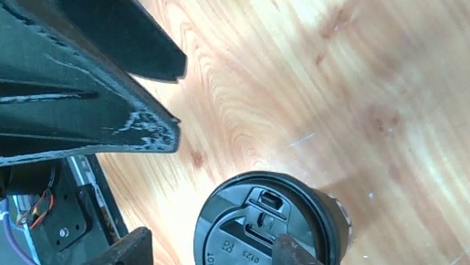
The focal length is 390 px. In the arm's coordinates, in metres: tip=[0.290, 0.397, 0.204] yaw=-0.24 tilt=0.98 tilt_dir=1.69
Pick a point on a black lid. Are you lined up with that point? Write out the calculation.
Black lid: at (261, 206)
Where the gripper would land, going straight down: (332, 214)
Error right in the image ≈ -0.009 m
Error up in the image ≈ 0.009 m
Image right, in the arm's axes = (cos(yaw), sin(yaw)) = (cos(-0.24), sin(-0.24)) = (0.971, -0.238)
Image up, in the arm's axes = (-sin(yaw), cos(yaw)) = (0.238, 0.971)
Move = error right * image right + error up * image up = -0.009 * (0.971, -0.238) + 0.009 * (0.238, 0.971) = (-0.007, 0.011) m
Target = tip + move = (0.290, 0.397) + (-0.007, 0.011) = (0.283, 0.408) m
Distance to move = sqrt((-0.007)^2 + 0.011^2) = 0.013 m
Lined up (within 0.02 m)? 0.013 < 0.02, so yes
